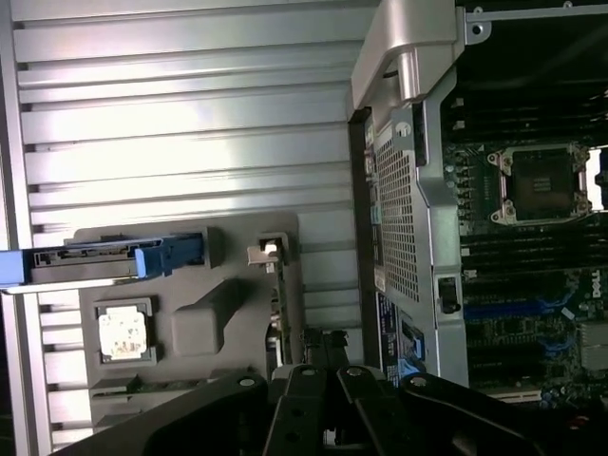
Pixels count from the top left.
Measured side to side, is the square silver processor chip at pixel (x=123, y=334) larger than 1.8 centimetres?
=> yep
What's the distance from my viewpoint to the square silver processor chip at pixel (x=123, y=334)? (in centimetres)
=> Somewhere near 34.8 centimetres.
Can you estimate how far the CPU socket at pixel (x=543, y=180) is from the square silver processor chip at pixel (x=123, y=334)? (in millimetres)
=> approx 423 millimetres
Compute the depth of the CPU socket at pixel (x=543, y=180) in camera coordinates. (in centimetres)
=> I'd estimate 35.2 centimetres.
